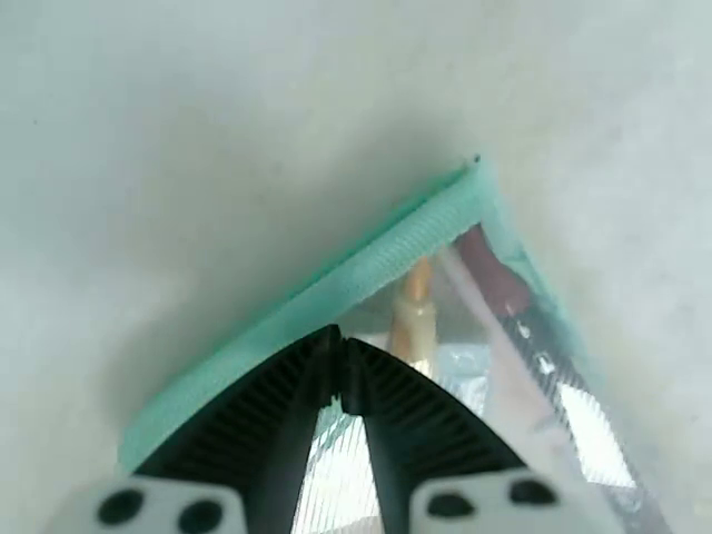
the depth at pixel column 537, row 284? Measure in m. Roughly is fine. Around 0.15 metres.
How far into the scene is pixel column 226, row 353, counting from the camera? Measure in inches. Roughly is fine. Around 6 inches.
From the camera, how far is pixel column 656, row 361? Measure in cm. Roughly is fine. Around 16 centimetres.
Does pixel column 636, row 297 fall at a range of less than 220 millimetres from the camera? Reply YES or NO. YES.
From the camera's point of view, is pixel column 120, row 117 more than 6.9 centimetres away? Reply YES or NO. YES.
